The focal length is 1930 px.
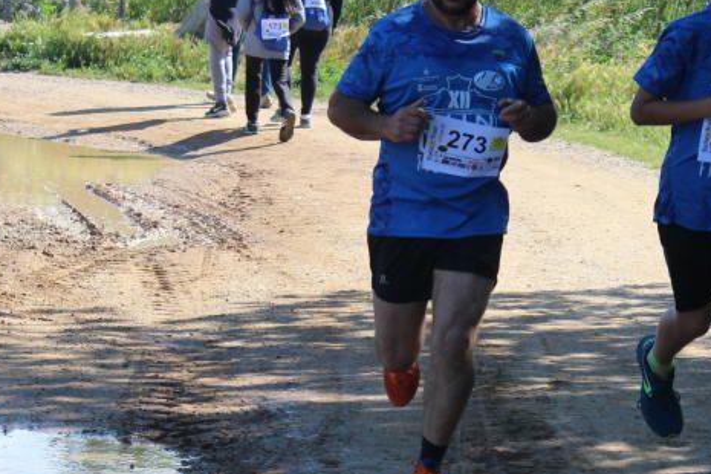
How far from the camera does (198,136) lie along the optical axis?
17304 mm

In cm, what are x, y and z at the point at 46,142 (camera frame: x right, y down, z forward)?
(-265, -81, 1682)

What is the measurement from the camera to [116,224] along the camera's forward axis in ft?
41.7

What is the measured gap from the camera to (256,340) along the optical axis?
9.26 m

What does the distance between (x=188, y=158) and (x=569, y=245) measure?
4.74m

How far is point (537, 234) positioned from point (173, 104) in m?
7.90

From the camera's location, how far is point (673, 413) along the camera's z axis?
6971mm

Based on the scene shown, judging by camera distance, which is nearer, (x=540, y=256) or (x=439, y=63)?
(x=439, y=63)

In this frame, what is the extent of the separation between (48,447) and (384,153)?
192cm

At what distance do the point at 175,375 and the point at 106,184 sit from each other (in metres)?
6.10

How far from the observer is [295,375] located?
8.46 metres

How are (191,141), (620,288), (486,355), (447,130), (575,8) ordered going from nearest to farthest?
(447,130) → (486,355) → (620,288) → (191,141) → (575,8)

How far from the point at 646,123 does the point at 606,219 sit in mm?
7090

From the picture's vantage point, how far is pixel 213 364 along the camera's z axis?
872 cm

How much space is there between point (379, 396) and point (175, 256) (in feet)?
12.4

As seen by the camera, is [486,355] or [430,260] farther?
[486,355]

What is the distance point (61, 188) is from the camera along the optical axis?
14127 millimetres

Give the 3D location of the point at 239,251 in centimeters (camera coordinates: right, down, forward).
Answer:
(-70, 9, 1180)

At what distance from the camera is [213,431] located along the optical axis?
7473 mm

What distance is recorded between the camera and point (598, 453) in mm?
7073

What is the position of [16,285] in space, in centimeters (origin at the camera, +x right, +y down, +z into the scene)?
(-184, 26, 1065)

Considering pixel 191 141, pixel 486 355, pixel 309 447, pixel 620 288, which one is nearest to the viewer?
pixel 309 447

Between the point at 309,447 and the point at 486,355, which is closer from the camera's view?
the point at 309,447
